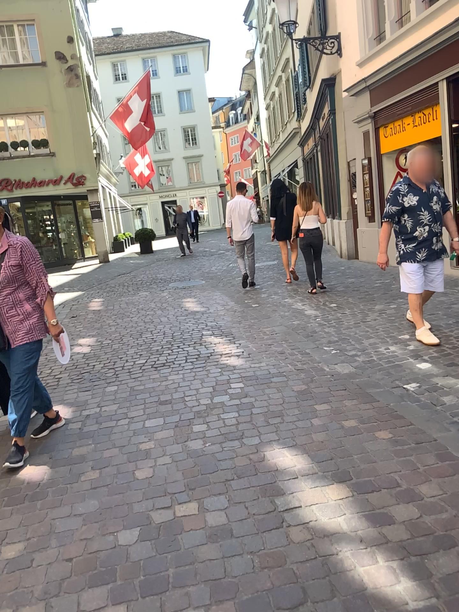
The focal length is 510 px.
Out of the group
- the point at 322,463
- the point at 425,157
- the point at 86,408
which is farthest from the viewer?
the point at 425,157

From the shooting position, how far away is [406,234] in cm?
433

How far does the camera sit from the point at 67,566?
200cm

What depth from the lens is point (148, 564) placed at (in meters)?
1.94

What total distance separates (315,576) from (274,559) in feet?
0.56

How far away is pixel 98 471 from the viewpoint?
8.96 feet

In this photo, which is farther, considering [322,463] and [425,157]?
[425,157]

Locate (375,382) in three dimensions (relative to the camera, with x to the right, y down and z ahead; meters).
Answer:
(1.04, 0.56, 3.67)

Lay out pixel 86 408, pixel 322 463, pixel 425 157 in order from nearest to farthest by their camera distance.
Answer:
pixel 322 463 < pixel 86 408 < pixel 425 157

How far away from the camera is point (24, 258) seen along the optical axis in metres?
2.99

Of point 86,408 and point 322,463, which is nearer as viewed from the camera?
point 322,463

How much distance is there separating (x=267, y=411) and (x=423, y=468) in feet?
3.61

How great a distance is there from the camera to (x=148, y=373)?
4344mm

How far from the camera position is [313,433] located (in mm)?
2930

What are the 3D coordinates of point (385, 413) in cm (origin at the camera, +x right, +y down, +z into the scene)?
(94, 67, 311)

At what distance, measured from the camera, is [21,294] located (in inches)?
117

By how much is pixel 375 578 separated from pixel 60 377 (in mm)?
3509

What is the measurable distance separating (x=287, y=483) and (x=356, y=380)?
1515 millimetres

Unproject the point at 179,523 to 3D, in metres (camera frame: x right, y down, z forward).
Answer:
(-0.22, 0.94, 2.18)

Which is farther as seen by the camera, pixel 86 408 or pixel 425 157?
pixel 425 157

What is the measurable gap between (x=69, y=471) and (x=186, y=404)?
99 cm

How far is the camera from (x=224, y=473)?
2.56 metres

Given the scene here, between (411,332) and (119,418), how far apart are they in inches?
114
